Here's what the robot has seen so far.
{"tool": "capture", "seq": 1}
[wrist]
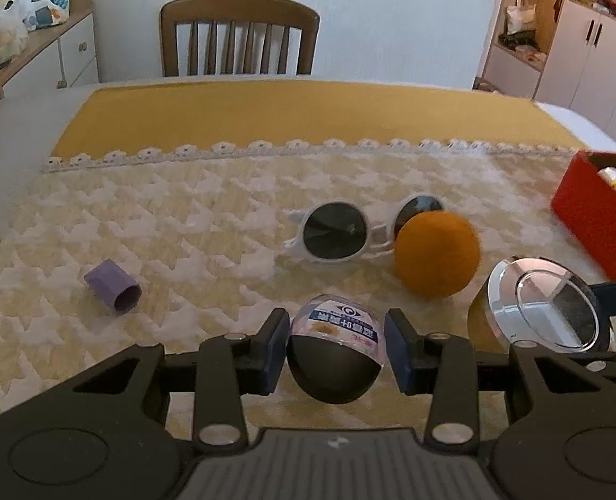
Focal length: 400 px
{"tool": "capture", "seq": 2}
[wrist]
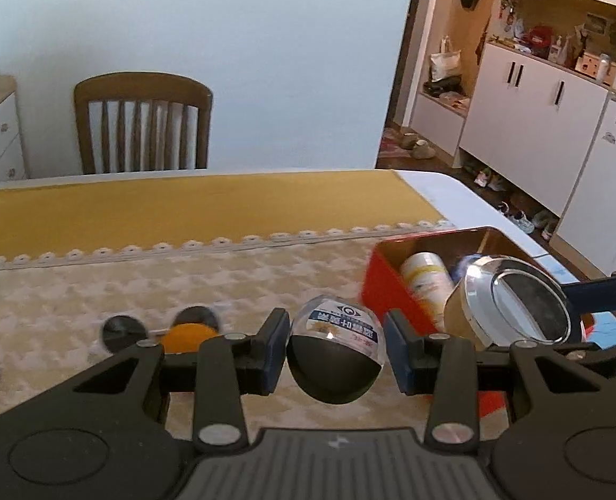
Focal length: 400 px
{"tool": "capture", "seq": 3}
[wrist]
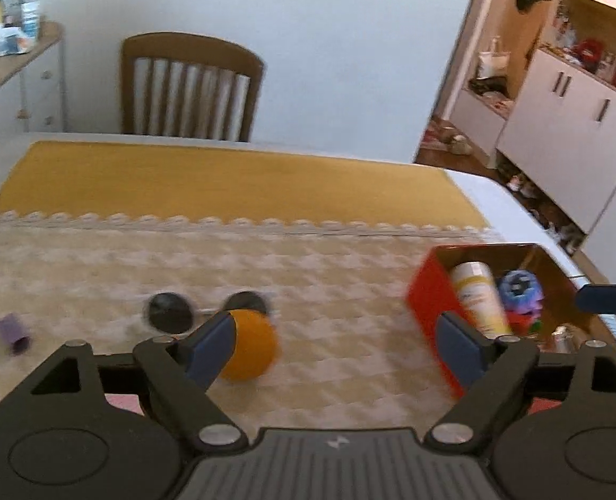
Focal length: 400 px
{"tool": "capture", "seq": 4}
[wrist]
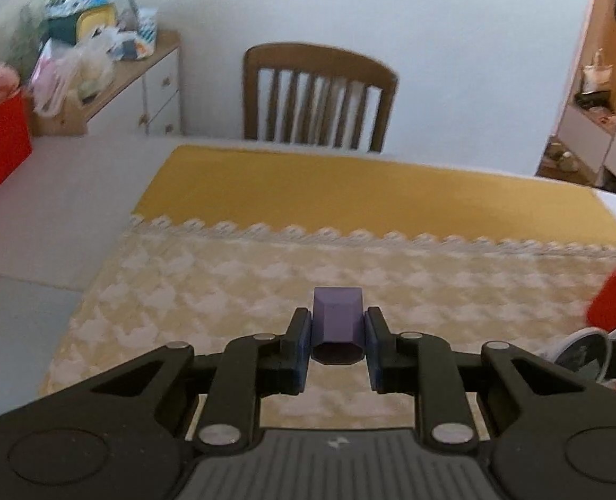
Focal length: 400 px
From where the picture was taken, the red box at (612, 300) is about 0.29 m away.
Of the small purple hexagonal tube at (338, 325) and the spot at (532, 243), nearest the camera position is the small purple hexagonal tube at (338, 325).
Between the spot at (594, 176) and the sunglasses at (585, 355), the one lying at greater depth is the spot at (594, 176).
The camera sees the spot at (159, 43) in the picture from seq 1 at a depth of 0.97 m.
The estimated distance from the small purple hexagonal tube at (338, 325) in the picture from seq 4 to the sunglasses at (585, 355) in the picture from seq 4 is 0.10 m.
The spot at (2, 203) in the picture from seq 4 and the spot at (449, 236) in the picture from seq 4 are 0.56 m apart.
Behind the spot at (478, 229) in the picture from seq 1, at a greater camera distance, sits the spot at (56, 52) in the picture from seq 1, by 0.33 m.
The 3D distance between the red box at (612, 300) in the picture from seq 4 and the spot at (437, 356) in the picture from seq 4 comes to 0.33 m.
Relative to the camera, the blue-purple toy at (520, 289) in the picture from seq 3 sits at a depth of 0.37 m.
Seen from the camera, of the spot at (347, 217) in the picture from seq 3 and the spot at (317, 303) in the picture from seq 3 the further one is the spot at (347, 217) in the picture from seq 3.
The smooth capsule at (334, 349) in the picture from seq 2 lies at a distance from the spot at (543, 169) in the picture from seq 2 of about 2.32 m.
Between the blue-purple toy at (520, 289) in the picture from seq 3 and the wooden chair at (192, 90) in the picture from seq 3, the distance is 1.03 m.
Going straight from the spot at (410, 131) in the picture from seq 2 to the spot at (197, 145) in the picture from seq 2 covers 2.38 m.
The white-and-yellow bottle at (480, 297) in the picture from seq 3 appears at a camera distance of 0.34 m.
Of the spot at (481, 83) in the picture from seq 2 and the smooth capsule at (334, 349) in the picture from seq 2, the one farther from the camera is the spot at (481, 83) in the picture from seq 2.
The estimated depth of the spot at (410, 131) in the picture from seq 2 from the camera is 3.03 m.
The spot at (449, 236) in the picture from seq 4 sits 0.42 m from the camera.
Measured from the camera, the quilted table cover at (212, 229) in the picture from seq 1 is 0.27 m away.
